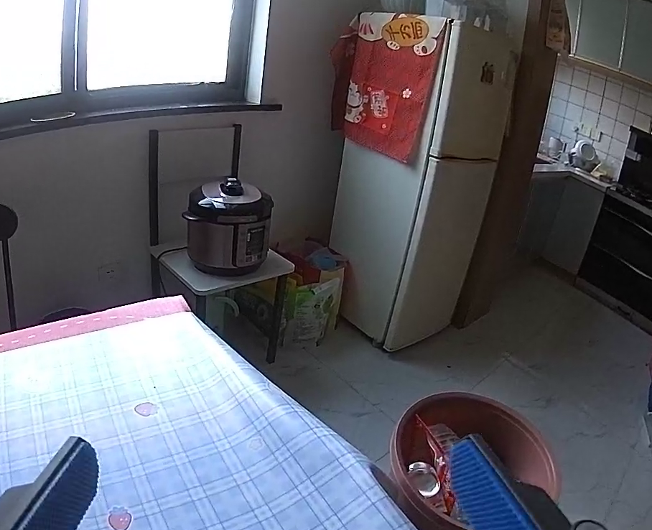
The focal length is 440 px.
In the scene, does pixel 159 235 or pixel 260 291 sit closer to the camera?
pixel 159 235

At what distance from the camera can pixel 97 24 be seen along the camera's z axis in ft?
3.96

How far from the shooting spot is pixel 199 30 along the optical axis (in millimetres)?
1511

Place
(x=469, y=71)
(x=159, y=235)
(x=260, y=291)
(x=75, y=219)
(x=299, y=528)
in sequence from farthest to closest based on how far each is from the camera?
(x=260, y=291)
(x=159, y=235)
(x=469, y=71)
(x=75, y=219)
(x=299, y=528)

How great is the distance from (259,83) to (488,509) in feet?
5.79

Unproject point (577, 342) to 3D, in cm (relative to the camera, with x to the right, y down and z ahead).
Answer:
(150.8, 40.5, 229.6)

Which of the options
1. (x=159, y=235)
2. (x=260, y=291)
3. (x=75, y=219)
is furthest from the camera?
(x=260, y=291)

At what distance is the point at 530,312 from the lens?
251.3 cm

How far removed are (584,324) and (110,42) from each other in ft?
9.63

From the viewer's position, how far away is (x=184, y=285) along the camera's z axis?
1.36m

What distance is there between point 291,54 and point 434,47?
571 millimetres

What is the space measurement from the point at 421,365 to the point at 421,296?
0.988 feet

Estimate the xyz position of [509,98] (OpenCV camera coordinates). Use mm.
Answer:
(778, -710, 1659)

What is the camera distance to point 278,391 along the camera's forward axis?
21.17 inches

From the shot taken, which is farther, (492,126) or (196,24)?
(492,126)

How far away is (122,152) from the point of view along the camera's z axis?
134.7 centimetres

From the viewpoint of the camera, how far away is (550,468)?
53.9 centimetres

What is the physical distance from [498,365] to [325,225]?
1074 mm

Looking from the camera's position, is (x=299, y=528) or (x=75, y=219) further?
(x=75, y=219)

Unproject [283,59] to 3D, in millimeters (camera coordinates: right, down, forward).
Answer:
(-150, -827, 1638)

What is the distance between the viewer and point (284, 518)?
0.39 metres

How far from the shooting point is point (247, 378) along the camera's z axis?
552 mm

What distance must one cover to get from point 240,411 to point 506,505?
46.3cm
